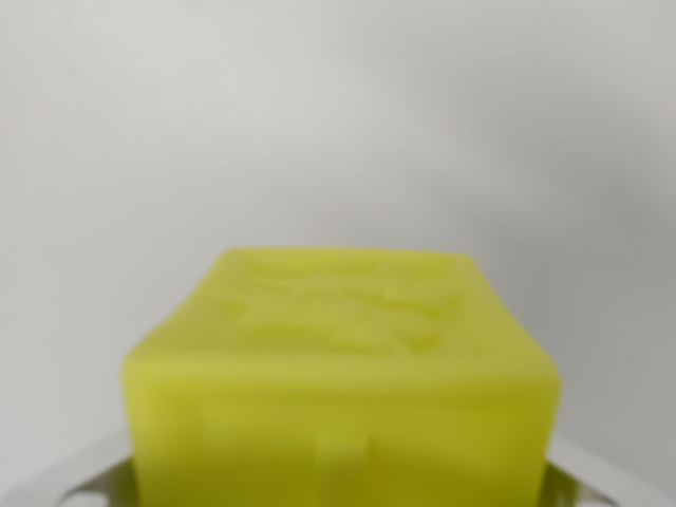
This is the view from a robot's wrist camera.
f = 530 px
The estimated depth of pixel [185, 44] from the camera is 28 cm.
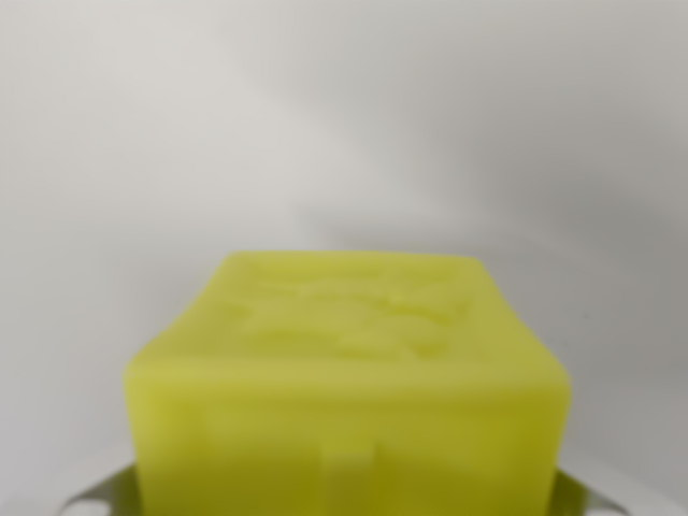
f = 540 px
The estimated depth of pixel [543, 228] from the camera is 16 cm.
